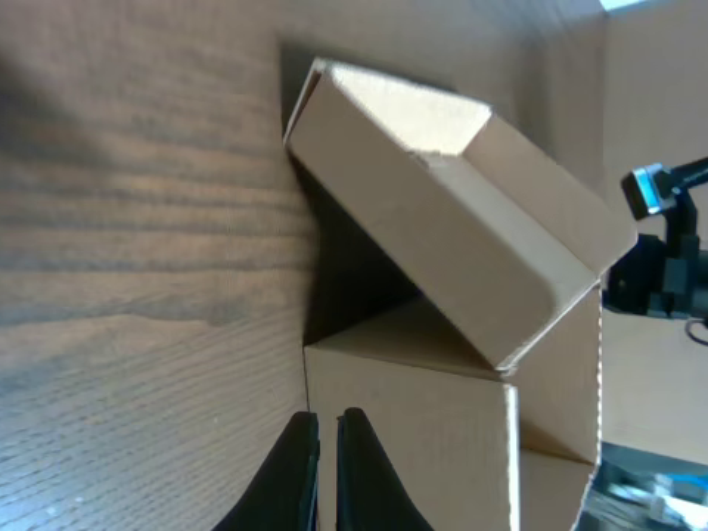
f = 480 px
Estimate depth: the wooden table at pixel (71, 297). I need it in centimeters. 14 centimeters
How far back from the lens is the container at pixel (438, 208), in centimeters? 19 centimeters
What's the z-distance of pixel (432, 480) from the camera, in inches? 8 inches
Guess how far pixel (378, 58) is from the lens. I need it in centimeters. 29 centimeters
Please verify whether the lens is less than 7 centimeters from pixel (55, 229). no
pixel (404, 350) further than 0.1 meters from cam yes
